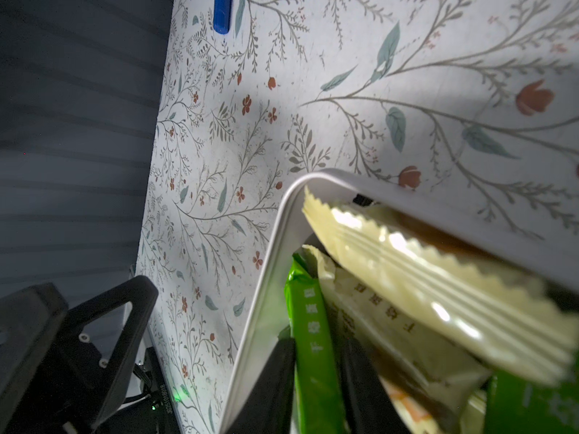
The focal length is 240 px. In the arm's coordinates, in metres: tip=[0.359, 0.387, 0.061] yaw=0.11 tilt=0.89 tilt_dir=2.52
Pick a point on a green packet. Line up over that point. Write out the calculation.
Green packet: pixel (311, 338)
Going straight down, the gripper lands at: (383, 318)
Offset right in the picture ~ 0.003 m
Offset up in the picture ~ 0.008 m (measured in the arm's xy plane; from this camera angle, the point appears below the landing spot)
Picture right, in the arm's axes = (cos(yaw), sin(yaw)) = (cos(0.11), sin(0.11)) = (0.994, 0.110)
Picture up, in the arm's axes = (-sin(yaw), cos(yaw)) = (-0.110, 0.994)
Move = offset right * picture right + offset up * picture up = 0.003 * (0.994, 0.110) + 0.008 * (-0.110, 0.994) = (0.002, 0.008) m
Goal = tip + move = (0.359, 0.387) + (0.002, 0.008) = (0.361, 0.395) m
Length of the move = sqrt(0.002**2 + 0.008**2) = 0.008 m
Lined up before moving (within 0.02 m)? 0.008 < 0.02, so yes
